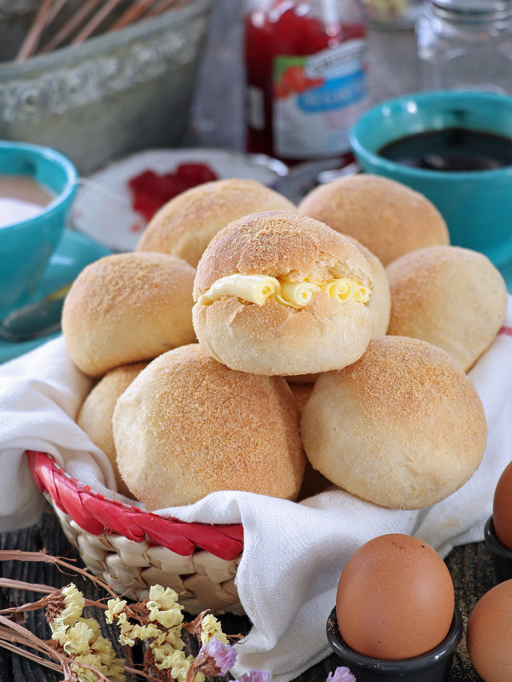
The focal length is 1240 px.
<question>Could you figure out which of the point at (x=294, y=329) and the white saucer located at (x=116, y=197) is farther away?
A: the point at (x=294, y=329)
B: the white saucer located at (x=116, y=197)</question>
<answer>B</answer>
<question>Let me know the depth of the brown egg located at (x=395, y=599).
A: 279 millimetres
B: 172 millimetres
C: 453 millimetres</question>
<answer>C</answer>
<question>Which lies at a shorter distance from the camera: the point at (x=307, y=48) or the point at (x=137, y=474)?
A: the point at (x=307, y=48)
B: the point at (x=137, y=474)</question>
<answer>B</answer>
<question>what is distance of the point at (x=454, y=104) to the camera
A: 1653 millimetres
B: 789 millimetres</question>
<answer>B</answer>
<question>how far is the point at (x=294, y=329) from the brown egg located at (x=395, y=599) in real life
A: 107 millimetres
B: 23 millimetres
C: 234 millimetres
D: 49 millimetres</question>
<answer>A</answer>
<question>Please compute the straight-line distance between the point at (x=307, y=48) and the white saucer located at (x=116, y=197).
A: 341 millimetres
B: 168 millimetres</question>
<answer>B</answer>
